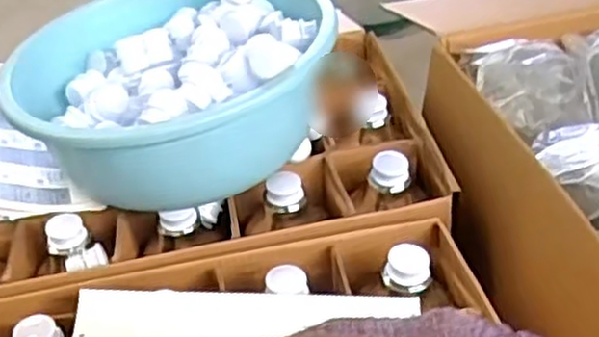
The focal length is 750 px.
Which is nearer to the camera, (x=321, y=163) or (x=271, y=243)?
(x=271, y=243)

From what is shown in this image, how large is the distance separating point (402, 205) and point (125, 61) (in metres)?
0.355

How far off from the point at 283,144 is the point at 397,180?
12.9 centimetres

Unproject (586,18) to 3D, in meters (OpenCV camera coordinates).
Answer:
(0.373, -0.194, 0.994)

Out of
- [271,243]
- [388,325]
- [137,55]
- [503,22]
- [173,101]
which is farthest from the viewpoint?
[503,22]

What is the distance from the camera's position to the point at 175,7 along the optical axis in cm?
93.2

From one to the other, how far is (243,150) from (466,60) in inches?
12.04

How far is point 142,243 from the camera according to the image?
0.861 meters

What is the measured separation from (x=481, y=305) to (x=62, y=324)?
15.30 inches

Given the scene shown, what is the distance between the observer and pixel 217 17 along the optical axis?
87.6 cm

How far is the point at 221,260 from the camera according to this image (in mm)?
756

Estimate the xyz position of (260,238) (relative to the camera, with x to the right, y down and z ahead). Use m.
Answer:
(-0.040, 0.072, 0.781)

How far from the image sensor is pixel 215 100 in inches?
28.04

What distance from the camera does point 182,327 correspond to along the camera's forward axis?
0.673m

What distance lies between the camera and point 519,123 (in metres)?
0.826

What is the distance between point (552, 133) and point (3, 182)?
58.3cm

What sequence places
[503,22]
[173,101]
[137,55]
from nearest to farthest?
1. [173,101]
2. [137,55]
3. [503,22]

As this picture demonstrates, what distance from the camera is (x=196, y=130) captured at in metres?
0.711

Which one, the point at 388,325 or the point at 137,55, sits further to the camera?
the point at 137,55

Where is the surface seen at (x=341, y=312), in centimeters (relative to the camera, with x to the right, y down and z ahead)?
(3.7, 12.9, 67.8)

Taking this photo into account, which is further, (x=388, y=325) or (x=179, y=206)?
(x=179, y=206)

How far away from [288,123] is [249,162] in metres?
0.057

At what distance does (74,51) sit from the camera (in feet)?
2.961
